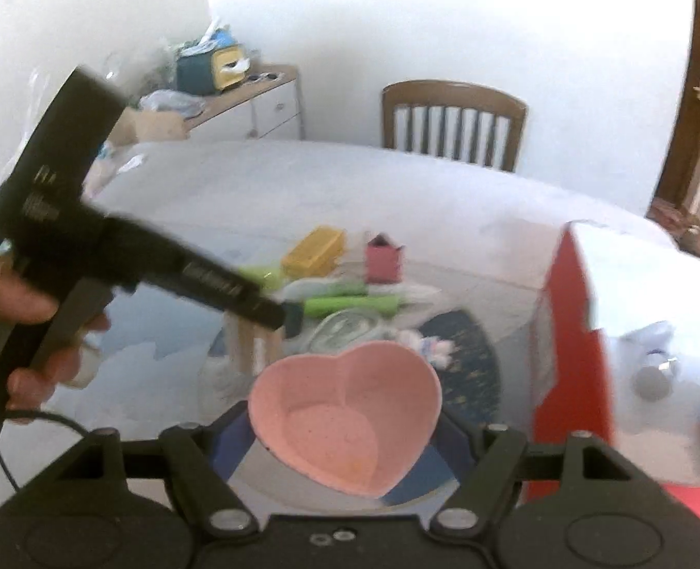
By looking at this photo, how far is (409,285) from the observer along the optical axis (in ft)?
1.235

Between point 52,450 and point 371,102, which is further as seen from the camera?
point 371,102

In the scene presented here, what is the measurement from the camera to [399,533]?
0.051 meters

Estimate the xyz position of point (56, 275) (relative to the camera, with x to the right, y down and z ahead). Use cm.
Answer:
(-13.7, -0.8, 14.2)

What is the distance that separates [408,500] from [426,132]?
117.1cm

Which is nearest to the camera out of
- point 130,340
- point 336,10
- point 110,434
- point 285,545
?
point 285,545

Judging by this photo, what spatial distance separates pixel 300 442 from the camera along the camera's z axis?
12.7cm

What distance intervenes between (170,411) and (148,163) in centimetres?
61.2

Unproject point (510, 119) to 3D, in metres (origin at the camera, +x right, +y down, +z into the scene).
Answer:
(0.497, -0.523, 1.048)

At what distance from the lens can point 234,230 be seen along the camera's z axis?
0.468m

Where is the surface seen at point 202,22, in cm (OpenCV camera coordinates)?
(-52.5, -96.7, 108.4)

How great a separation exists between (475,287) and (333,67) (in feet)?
3.583

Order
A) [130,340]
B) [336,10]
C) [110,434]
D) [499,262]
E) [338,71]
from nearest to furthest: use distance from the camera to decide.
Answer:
[110,434]
[130,340]
[499,262]
[336,10]
[338,71]

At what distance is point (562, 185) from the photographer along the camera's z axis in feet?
3.764

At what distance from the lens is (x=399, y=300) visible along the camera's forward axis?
1.152 ft

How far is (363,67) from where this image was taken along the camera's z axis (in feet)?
3.710

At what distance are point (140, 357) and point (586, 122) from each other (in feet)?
4.266

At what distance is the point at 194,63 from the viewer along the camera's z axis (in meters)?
0.924

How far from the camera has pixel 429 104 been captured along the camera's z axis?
1093 millimetres

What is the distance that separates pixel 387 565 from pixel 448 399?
24.9cm

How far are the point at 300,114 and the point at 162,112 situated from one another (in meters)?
0.625

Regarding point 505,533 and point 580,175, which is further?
point 580,175

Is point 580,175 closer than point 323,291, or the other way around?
point 323,291
